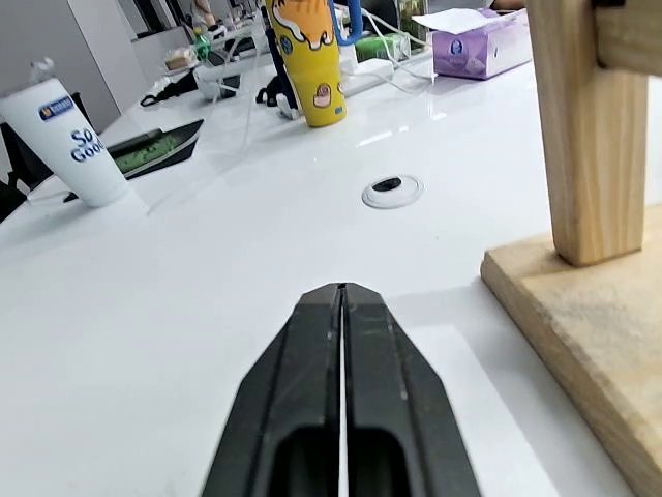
Operator: Tell me the depth offset from point (x=563, y=63) to point (x=151, y=192).
Robot: Point (x=151, y=192) sits 35.2 centimetres further back.
Operator: Tell me the depth offset from the round grommet at (x=392, y=192) to point (x=454, y=87).
Robot: Point (x=454, y=87) sits 17.9 centimetres further back.
Operator: Tell me the depth offset from point (x=490, y=251) to point (x=78, y=217).
Robot: Point (x=78, y=217) sits 27.9 centimetres further back.
Operator: Tell me the depth offset from point (x=16, y=428) to point (x=312, y=42).
Robot: Point (x=312, y=42) sits 21.7 centimetres further back.
